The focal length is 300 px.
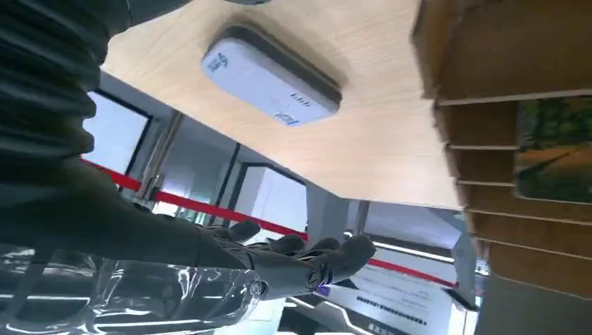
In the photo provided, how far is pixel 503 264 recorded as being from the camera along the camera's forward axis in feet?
0.66

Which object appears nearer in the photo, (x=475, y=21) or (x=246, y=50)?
(x=475, y=21)

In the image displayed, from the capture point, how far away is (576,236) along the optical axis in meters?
0.17

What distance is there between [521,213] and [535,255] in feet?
0.17

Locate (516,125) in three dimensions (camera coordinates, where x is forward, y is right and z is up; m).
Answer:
(0.137, 0.101, 0.020)

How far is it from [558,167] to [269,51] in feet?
0.67

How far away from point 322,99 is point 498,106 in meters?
0.16

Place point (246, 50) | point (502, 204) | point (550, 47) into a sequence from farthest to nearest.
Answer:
point (246, 50)
point (502, 204)
point (550, 47)

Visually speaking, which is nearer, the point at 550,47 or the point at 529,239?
the point at 550,47

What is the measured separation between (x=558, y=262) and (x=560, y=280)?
0.01 meters

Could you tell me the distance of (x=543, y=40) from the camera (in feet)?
0.41

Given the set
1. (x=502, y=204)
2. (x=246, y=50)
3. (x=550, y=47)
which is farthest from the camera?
(x=246, y=50)

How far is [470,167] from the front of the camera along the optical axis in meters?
0.16

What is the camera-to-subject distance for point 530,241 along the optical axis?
17.7 centimetres

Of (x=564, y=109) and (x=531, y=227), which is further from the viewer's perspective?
(x=531, y=227)

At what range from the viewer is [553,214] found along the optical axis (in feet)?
0.50

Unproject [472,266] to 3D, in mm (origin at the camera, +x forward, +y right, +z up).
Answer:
(3262, 1914, -1061)

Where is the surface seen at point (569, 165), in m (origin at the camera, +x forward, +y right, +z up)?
(0.121, 0.111, 0.002)

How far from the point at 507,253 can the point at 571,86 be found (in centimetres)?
13.3

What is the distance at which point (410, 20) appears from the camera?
19.7 centimetres

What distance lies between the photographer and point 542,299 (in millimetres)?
263

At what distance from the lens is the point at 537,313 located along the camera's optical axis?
26.0cm

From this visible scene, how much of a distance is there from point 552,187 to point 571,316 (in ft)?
0.66
